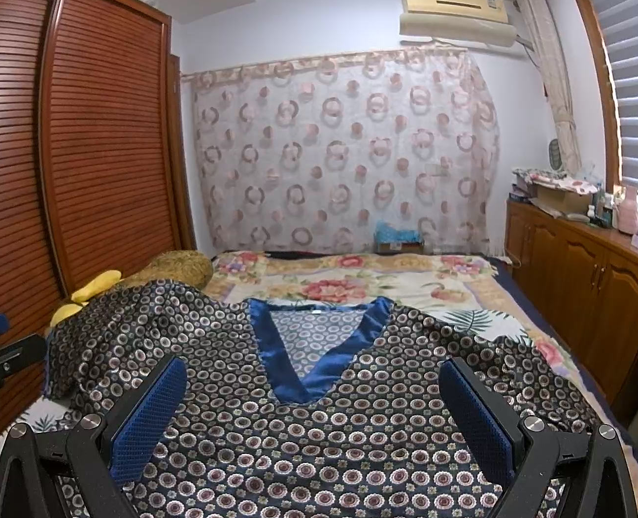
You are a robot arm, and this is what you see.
The real-world distance between the floral bedspread at <371, 283> and the neckline at <317, 362> is approximately three feet.
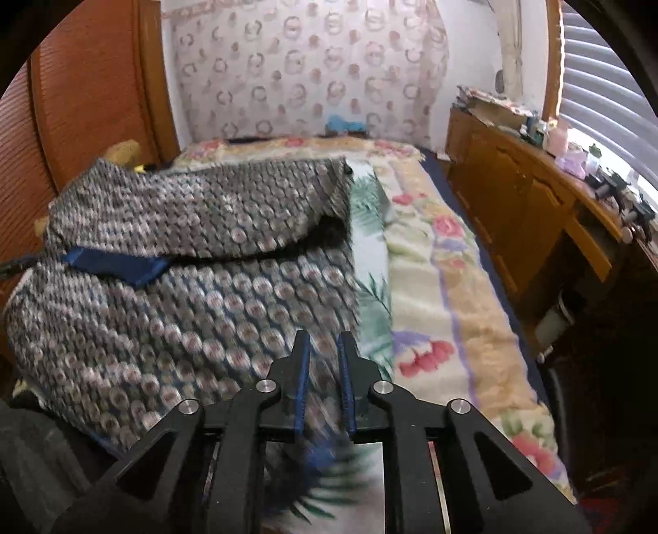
The real-world distance between the point at <272, 400> and the point at <394, 206> is approximately three feet.
